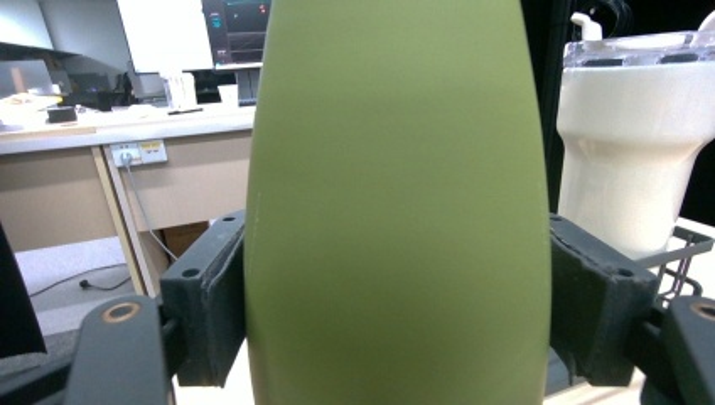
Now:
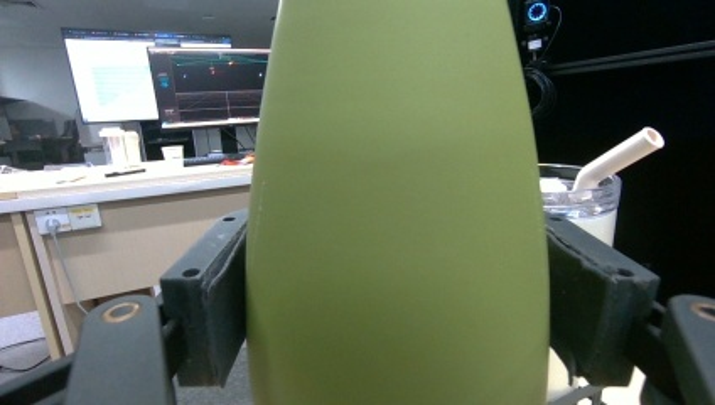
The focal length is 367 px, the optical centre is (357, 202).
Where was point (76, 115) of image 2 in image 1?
[128, 67]
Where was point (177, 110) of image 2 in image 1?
[229, 51]
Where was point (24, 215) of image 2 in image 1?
[102, 148]
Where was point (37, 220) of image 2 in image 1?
[113, 153]
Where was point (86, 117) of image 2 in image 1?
[137, 67]
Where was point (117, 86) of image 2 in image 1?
[165, 36]
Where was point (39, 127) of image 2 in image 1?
[94, 81]
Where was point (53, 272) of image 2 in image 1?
[128, 202]
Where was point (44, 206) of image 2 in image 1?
[118, 140]
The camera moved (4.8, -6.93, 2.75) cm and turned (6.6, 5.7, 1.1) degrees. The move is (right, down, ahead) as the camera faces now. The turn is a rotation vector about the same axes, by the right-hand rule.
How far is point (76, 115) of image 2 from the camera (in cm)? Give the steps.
In image 1: (128, 67)
Lens distortion: small
With the camera's turn undone = (128, 67) rotated by (-6.6, -5.7, -1.1) degrees = (81, 110)
Parallax in x = 81 − 76 = 5 px, too small to triangulate
Estimated depth ≈ 372.4 cm
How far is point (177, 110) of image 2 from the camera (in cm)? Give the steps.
In image 1: (229, 51)
Lens distortion: small
With the camera's turn undone = (229, 51) rotated by (-6.6, -5.7, -1.1) degrees = (190, 96)
Parallax in y = 96 − 110 = -14 px
Pixels from centre = 96 − 202 = -106 px
Depth = (focal length × move down − pixels from centre × move ahead) ÷ parallax = (367 × (-6.93) − (-106) × 2.75) ÷ (-14) = (-2543.31 − (-291.5)) ÷ (-14) = -2251.81 ÷ (-14) = 160.8 cm
